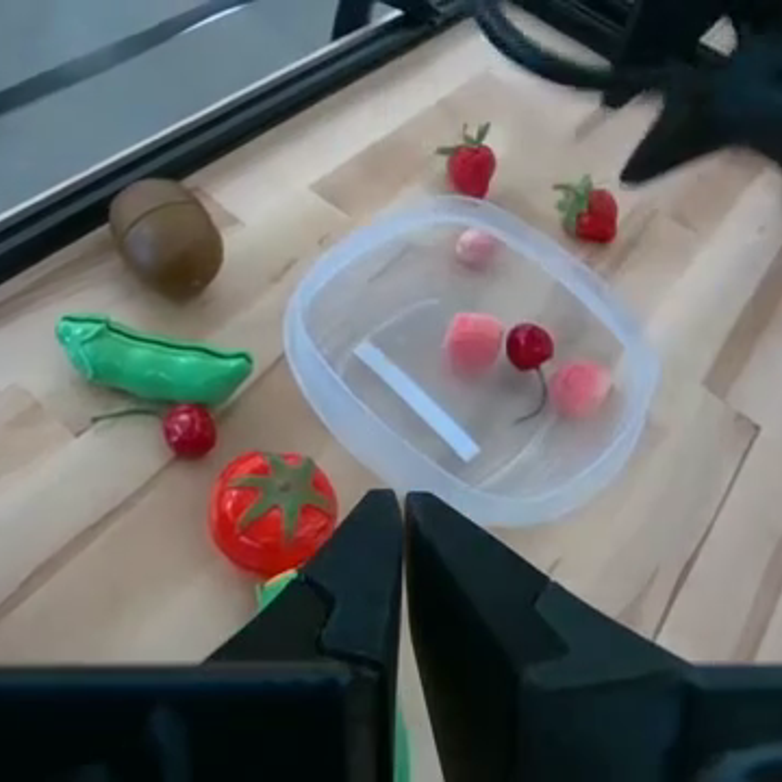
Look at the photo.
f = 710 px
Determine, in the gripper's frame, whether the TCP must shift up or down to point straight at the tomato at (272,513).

In the end effector's frame, the vertical direction toward the tomato at (272,513) is down.

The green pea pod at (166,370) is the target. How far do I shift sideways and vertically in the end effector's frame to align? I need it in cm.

It's 9.0 centimetres left and 4.3 centimetres down in the gripper's frame.

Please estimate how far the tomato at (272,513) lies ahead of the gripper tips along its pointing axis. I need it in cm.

14.5 centimetres or so.

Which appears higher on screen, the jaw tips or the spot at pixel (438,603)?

In the picture, the jaw tips appear higher than the spot at pixel (438,603).

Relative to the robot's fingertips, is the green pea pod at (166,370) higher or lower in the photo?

In the photo, the green pea pod at (166,370) appears higher than the robot's fingertips.

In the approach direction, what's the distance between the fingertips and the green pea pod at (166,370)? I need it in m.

Roughly 0.212 metres ahead of the tips.

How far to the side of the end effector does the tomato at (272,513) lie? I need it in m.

Approximately 0.036 metres left.

